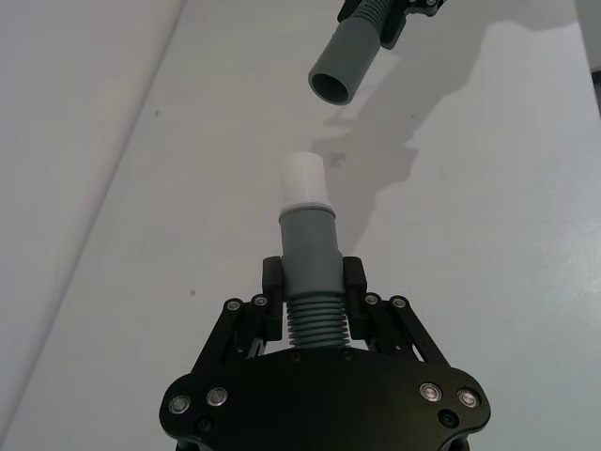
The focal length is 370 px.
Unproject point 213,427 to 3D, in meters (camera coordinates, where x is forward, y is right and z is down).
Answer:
(0.098, -0.023, 0.054)

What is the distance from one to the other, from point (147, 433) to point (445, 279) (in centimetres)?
25.7

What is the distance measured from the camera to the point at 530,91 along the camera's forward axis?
31.2 cm

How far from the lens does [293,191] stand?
176mm

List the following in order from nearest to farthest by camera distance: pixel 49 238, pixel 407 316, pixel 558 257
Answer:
pixel 407 316 < pixel 558 257 < pixel 49 238

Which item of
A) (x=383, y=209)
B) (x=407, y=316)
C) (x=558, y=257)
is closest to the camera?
(x=407, y=316)

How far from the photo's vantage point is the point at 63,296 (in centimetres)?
39.1

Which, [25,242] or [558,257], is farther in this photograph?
[25,242]

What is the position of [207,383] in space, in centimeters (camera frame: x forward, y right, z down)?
(11.1, -2.8, 4.7)

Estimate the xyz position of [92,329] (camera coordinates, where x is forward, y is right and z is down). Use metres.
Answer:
(0.350, -0.198, 0.098)

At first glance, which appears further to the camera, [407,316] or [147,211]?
[147,211]

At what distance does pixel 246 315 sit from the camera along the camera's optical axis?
148mm

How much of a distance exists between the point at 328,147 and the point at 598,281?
0.240 m

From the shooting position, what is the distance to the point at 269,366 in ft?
0.386

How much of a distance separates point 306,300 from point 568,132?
26.1 cm

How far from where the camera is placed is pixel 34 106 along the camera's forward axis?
397 millimetres

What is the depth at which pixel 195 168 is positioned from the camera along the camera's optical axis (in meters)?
0.430

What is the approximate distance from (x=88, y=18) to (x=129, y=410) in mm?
483

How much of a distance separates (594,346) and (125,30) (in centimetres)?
65.4

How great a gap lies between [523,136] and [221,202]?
28.4 cm

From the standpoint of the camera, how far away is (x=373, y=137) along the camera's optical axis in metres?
0.354

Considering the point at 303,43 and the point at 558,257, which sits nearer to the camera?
the point at 558,257

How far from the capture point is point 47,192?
1.313ft
